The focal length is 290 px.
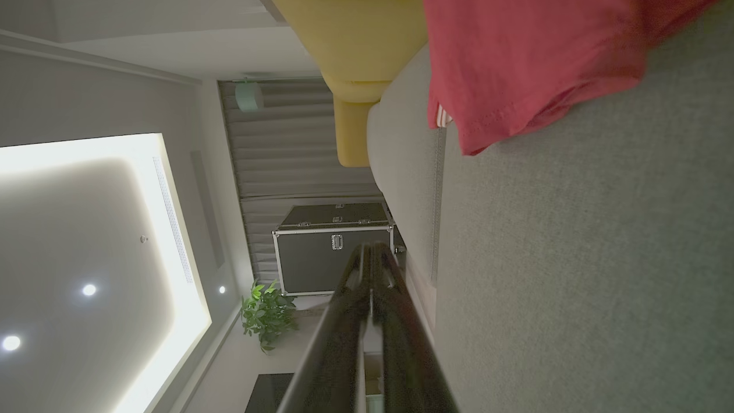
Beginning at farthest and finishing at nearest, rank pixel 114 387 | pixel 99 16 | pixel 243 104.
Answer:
pixel 243 104 > pixel 114 387 > pixel 99 16

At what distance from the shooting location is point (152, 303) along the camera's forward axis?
106.77 inches

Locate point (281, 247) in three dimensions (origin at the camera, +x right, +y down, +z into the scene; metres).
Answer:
(-0.835, 0.405, 2.781)

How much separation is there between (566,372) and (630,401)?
0.120 feet

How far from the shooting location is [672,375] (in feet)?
0.32

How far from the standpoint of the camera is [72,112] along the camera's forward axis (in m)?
1.90

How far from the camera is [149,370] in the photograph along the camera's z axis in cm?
256.7

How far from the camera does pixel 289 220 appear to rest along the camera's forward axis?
3033mm

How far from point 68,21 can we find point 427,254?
2306 mm

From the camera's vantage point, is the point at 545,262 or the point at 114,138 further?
the point at 114,138

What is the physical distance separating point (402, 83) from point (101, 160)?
265.0 cm

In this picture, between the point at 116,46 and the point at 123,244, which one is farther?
the point at 123,244

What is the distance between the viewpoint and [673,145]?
0.10 m

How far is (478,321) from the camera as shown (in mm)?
254

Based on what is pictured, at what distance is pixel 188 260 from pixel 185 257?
46 mm

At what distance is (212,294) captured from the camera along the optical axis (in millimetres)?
3568

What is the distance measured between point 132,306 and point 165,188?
1.15m

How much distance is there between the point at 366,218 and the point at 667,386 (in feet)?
9.69

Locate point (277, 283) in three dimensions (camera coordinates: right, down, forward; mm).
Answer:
(-1176, 1023, 3722)

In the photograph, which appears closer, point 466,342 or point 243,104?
point 466,342

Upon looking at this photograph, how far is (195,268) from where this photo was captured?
3.21 metres

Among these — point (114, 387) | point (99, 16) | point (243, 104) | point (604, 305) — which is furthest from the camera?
point (243, 104)

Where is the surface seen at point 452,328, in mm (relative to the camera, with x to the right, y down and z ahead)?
(100, 144, 325)
